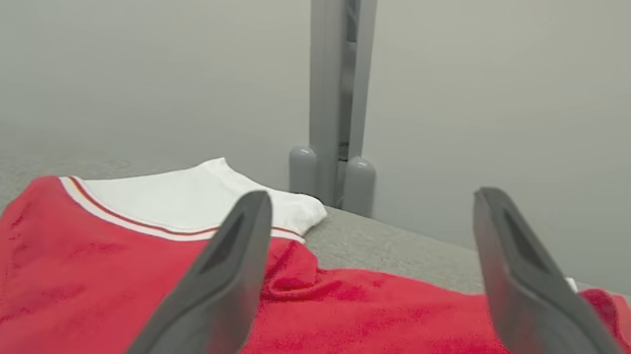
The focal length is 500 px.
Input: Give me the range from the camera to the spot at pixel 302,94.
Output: 600 mm.
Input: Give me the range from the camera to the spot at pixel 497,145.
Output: 521 mm.
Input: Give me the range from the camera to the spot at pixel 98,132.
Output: 818 mm.
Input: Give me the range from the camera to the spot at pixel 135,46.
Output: 688 mm.
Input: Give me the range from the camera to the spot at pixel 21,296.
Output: 248 mm.
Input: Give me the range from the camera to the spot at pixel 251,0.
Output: 568 mm.
